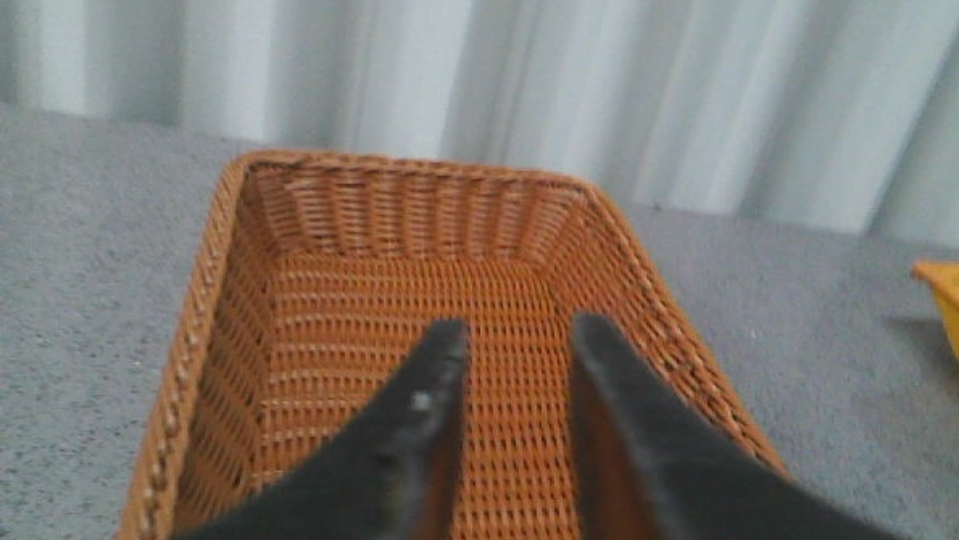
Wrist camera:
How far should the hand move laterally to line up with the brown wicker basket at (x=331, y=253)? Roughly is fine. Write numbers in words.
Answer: Left by one hundred eight millimetres.
